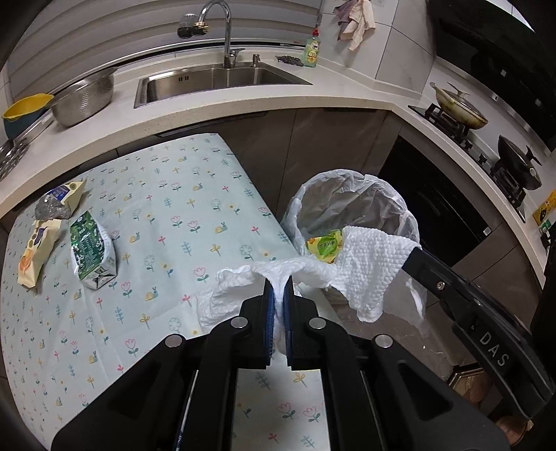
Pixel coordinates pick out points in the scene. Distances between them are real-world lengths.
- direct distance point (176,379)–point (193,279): 21.1 centimetres
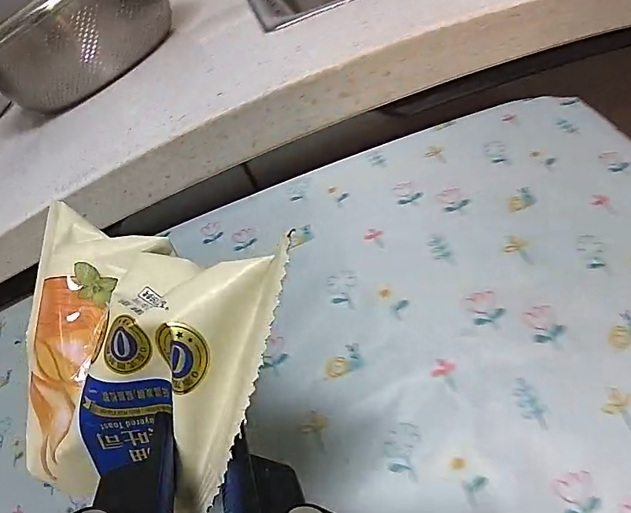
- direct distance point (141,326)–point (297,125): 23.9 centimetres
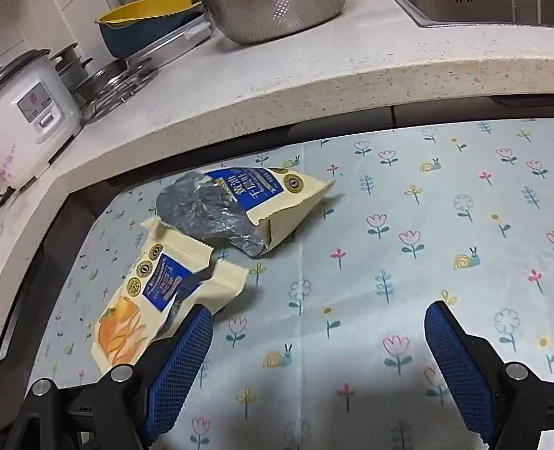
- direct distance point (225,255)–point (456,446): 21.7 centimetres
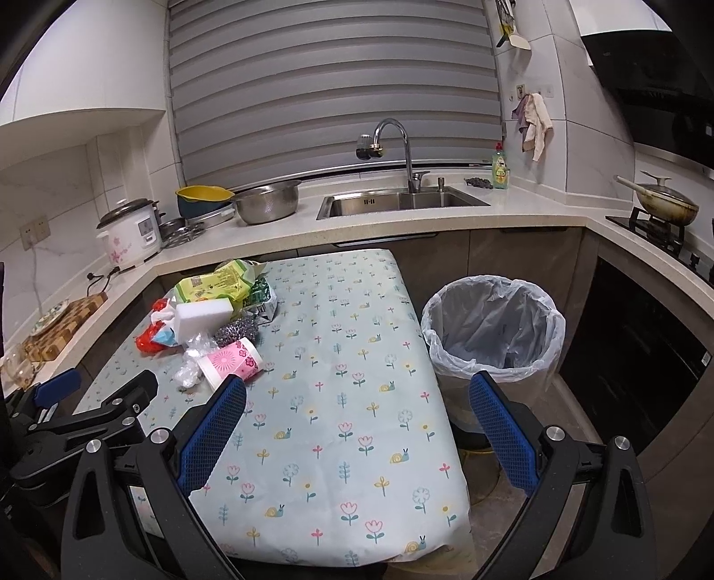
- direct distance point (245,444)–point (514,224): 86.0 centimetres
